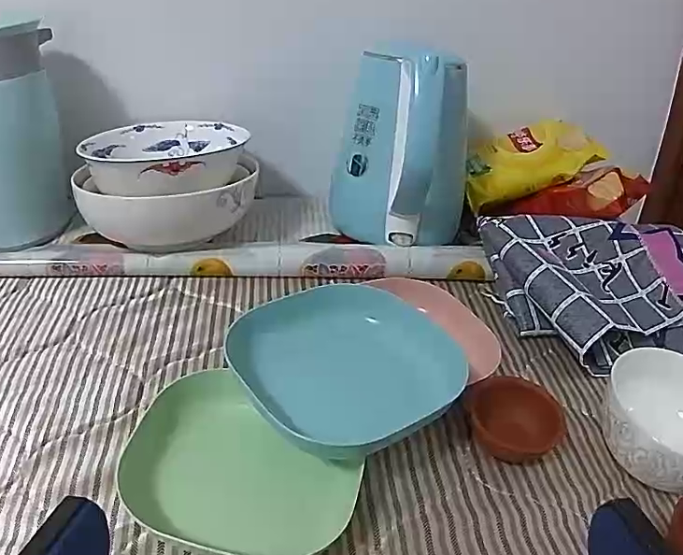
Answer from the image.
> Work out how far the surface at column 417, row 133 is from the camera's viewpoint. Measure in cm.
48.6 cm.
> Are the camera and the surface at column 276, row 196 separated by more than 50 cm?
yes
> What is the distance between the surface at column 220, row 545 and the surface at column 417, row 133, measured point to point? Measure in cm.
Around 36.1 cm.
> Estimate the true distance between the surface at column 287, row 526 and the surface at column 433, row 469. Measure in cm.
About 11.0 cm, straight-line.
> Distance between the surface at column 276, row 196 and the surface at column 639, row 413 please
Measure in cm.
~49.2 cm
> depth from camera for the surface at column 639, row 413
Measure in cm.
It's roughly 39.3 cm from the lens.
